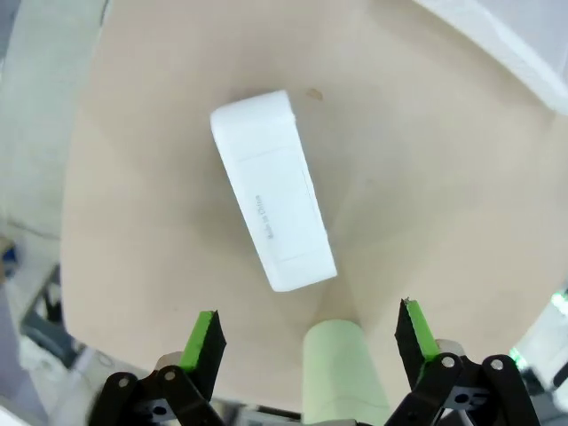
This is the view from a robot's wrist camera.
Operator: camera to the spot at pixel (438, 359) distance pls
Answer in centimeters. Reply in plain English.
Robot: From the lens, the spot at pixel (438, 359) is about 9.3 centimeters away.
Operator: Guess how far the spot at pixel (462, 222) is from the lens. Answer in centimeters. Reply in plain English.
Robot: Measured from the camera, the spot at pixel (462, 222) is 28.2 centimeters away.
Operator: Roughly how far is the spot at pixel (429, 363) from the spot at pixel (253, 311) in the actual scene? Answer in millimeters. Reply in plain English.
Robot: The direct distance between the spot at pixel (429, 363) and the spot at pixel (253, 311) works out to 243 millimeters.
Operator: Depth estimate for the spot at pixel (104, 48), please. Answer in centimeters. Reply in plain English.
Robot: The distance between the lens and the spot at pixel (104, 48) is 20.6 centimeters.
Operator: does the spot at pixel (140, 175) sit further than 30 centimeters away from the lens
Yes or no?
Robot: no
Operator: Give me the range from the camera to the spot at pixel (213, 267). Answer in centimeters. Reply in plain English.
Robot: The camera sees the spot at pixel (213, 267) at a depth of 29.6 centimeters.
